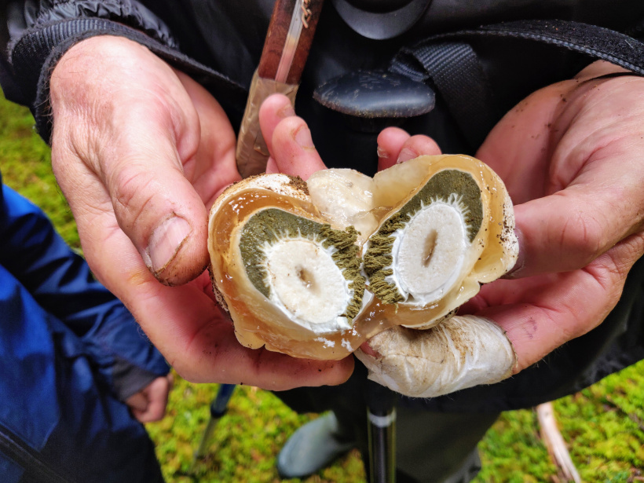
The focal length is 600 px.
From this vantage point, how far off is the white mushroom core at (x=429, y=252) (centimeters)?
Its depth is about 18.0 centimeters.
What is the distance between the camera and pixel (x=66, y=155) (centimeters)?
Somewhere near 19.9 centimeters.
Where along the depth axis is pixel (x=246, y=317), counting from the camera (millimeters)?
Roughly 172 millimeters.
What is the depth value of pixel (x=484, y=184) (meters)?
0.171 meters, roughly.
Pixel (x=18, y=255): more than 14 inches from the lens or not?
no
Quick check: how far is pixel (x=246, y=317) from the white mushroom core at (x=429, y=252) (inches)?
I get 2.3 inches.
